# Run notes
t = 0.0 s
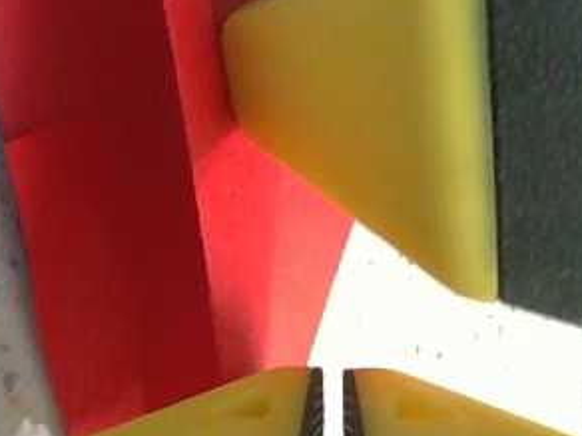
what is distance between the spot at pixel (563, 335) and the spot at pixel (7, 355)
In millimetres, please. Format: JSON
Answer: {"answer_mm": 170}
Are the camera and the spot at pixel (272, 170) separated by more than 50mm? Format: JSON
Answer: {"answer": true}
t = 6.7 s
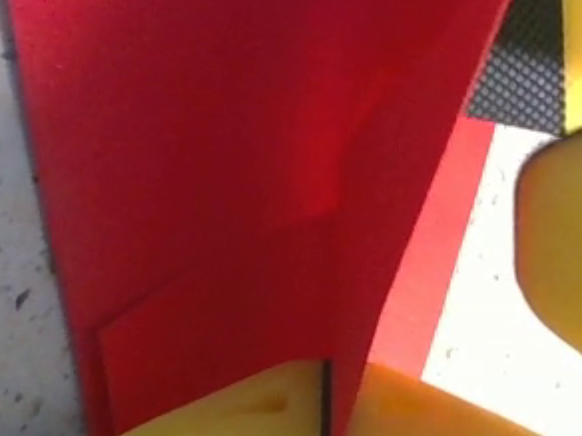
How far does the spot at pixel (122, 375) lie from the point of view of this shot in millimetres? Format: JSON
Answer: {"answer_mm": 89}
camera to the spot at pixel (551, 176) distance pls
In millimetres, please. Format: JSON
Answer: {"answer_mm": 62}
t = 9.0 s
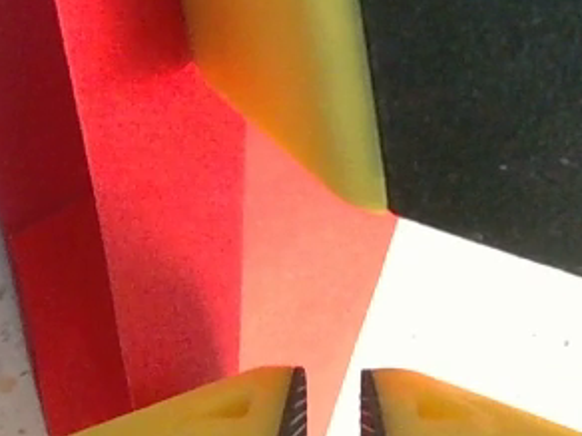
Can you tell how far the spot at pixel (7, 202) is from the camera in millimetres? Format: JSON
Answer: {"answer_mm": 97}
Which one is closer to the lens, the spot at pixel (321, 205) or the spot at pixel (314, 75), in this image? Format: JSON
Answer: {"answer": "spot at pixel (314, 75)"}
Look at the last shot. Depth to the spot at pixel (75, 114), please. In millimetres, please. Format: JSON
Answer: {"answer_mm": 102}
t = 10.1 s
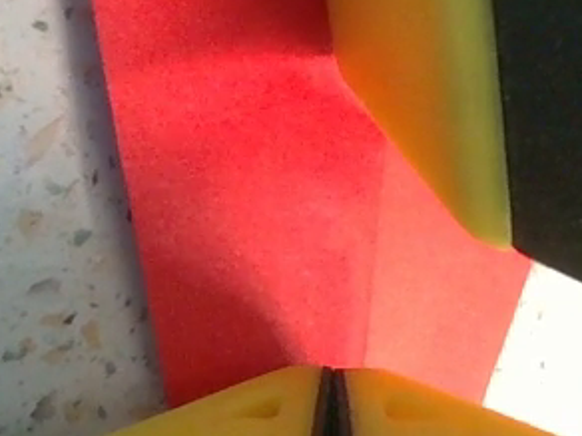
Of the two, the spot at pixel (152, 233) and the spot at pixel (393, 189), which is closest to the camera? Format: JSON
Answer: {"answer": "spot at pixel (152, 233)"}
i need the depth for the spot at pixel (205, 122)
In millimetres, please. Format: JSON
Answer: {"answer_mm": 88}
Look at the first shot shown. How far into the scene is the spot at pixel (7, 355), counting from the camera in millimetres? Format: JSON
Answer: {"answer_mm": 97}
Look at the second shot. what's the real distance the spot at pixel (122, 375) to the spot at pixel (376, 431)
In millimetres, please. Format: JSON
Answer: {"answer_mm": 30}
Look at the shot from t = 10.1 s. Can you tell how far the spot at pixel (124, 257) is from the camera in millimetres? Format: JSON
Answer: {"answer_mm": 87}
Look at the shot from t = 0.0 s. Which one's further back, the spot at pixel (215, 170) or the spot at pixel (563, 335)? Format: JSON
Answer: {"answer": "spot at pixel (563, 335)"}
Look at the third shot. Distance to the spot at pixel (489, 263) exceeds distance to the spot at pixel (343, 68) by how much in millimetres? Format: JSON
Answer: {"answer_mm": 107}
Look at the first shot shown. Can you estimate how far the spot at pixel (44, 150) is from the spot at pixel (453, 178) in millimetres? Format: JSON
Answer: {"answer_mm": 52}
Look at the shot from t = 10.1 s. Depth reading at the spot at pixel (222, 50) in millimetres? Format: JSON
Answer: {"answer_mm": 88}
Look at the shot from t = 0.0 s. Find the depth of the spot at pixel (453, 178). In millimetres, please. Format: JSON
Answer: {"answer_mm": 69}
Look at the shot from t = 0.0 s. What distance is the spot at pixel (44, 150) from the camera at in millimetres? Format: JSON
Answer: {"answer_mm": 95}
